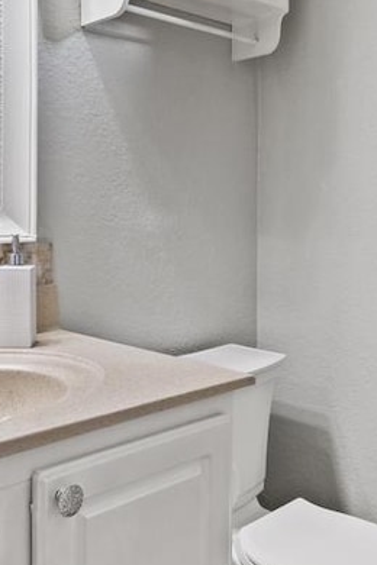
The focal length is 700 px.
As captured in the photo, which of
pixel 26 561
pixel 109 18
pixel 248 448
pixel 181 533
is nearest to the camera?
pixel 26 561

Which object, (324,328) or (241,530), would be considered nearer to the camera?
(241,530)

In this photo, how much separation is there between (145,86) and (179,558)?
1103 millimetres

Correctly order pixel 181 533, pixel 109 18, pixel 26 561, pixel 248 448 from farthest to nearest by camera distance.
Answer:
pixel 248 448
pixel 109 18
pixel 181 533
pixel 26 561

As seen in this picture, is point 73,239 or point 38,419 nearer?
point 38,419

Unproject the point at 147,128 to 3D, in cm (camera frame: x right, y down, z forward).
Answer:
(-11, -39, 173)

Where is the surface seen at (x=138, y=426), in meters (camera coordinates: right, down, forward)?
(-0.08, 0.20, 1.02)

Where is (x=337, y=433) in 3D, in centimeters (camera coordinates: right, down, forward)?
(39, 40, 199)

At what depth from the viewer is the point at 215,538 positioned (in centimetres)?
115

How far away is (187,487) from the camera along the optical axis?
1096mm

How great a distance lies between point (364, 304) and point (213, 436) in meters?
0.89

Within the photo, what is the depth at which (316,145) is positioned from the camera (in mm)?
1958

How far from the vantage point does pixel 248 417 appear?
5.79 feet

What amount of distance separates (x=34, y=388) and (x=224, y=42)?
119 centimetres

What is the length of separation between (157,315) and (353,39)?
894 mm

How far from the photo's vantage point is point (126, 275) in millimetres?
1707

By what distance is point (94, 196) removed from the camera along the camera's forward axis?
161 centimetres

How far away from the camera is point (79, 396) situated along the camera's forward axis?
1.03m

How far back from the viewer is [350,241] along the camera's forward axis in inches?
75.4

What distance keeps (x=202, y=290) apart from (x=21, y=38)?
0.85 m

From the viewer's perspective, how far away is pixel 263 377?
179 cm

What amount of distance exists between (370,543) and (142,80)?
1.17 m

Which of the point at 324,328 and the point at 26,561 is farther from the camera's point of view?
the point at 324,328
